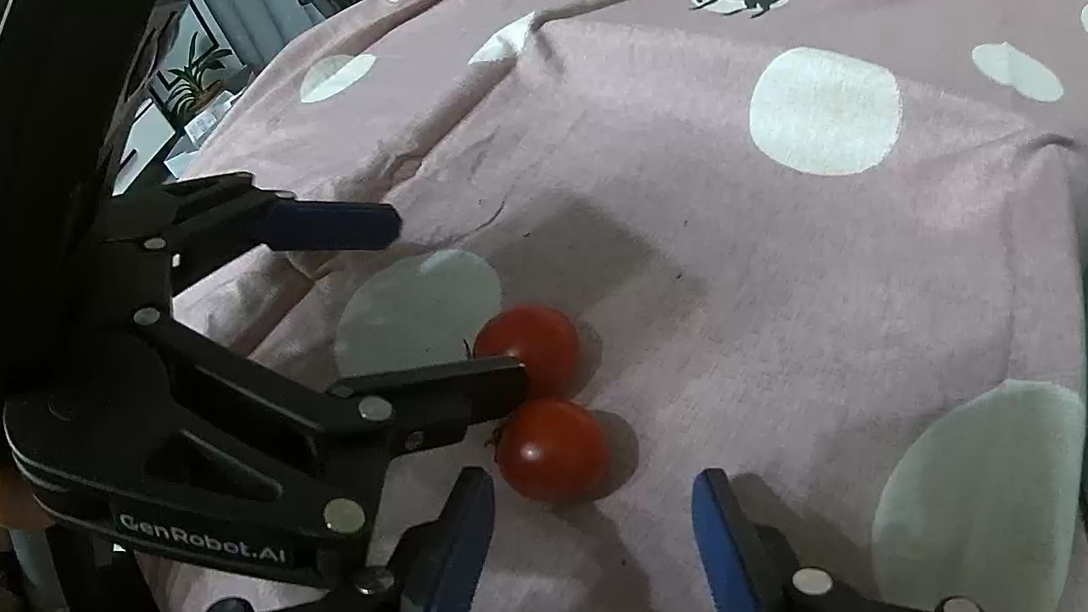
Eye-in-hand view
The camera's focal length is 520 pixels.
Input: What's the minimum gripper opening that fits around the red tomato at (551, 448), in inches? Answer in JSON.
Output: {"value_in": 1.1}
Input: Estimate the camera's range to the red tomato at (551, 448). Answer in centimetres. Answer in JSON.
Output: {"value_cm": 12.6}
